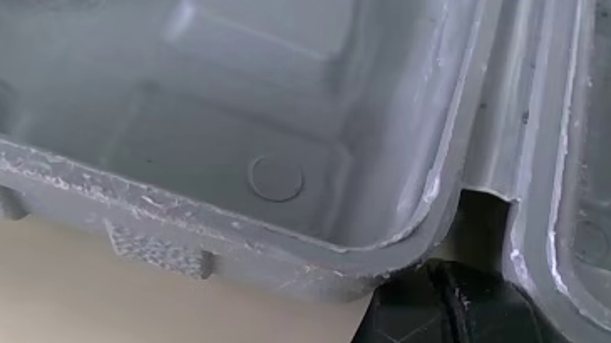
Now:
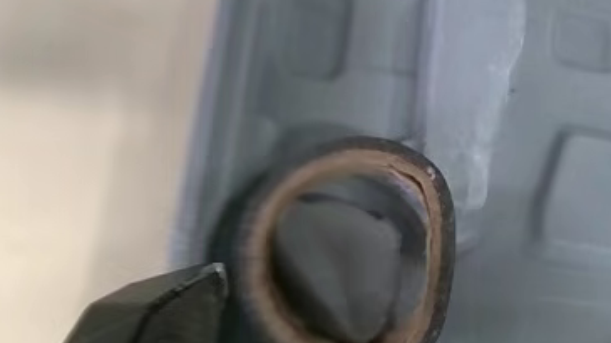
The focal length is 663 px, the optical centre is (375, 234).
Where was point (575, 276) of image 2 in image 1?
[204, 47]
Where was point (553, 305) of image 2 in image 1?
[160, 69]
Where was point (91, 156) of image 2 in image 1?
out of view
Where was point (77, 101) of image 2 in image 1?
out of view
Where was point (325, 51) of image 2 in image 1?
out of view
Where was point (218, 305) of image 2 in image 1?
out of view
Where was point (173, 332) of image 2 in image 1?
on the gripper
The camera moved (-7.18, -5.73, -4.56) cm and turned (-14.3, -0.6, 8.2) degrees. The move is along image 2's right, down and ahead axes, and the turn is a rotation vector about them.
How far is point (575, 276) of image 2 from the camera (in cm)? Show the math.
Same point in image 1: (204, 47)
Lens distortion: small
With the camera's turn undone = (204, 47) rotated by (14.3, 0.6, -8.2) degrees = (154, -118)
Shift in x = 154 - 575 = -421 px
Pixels from centre = 154 - 375 = -221 px
Depth = (focal length * move right - pixels from centre * move ahead) / shift = (663 * (-7.18) - (-221) * (-4.56)) / (-421) = (-4760.34 - 1007.76) / (-421) = -5768.1 / (-421) = 13.7 cm
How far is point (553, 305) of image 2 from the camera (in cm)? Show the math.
Same point in image 1: (160, 69)
Lens distortion: small
With the camera's turn undone = (160, 69) rotated by (14.3, 0.6, -8.2) degrees = (112, -84)
Shift in x = 112 - 553 = -441 px
Pixels from centre = 112 - 375 = -263 px
Depth = (focal length * move right - pixels from centre * move ahead) / shift = (663 * (-7.18) - (-263) * (-4.56)) / (-441) = (-4760.34 - 1199.28) / (-441) = -5959.62 / (-441) = 13.5 cm
